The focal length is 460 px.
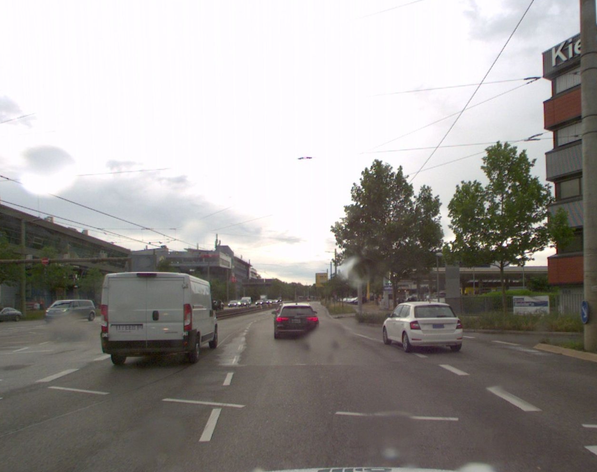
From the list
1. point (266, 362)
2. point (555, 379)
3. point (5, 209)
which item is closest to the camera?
point (555, 379)

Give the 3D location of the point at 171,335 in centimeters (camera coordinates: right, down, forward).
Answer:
(-279, 222, 1060)

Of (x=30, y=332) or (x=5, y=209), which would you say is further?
(x=5, y=209)

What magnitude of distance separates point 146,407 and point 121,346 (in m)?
3.96

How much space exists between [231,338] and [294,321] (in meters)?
2.99

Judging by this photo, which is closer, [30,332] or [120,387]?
[120,387]

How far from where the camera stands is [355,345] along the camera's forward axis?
15056mm

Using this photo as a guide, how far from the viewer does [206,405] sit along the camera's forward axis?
690 centimetres

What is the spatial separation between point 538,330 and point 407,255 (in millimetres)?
12591

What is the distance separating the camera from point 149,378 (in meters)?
9.98

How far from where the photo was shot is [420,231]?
32247 millimetres

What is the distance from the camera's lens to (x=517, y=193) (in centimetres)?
2000

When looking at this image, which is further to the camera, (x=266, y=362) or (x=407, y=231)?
(x=407, y=231)

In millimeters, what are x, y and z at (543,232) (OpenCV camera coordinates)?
(11591, -209, 20855)

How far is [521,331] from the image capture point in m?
18.5

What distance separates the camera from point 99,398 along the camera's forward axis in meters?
7.80

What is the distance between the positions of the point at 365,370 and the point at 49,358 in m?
9.26

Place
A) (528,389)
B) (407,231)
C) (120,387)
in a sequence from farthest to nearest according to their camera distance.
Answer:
(407,231) → (120,387) → (528,389)

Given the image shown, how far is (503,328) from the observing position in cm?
1921

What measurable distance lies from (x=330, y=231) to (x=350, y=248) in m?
2.03

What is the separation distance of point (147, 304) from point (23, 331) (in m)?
23.7

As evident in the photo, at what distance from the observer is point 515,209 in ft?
63.9

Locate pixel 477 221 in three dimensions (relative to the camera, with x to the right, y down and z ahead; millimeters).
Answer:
(8167, -654, 20367)
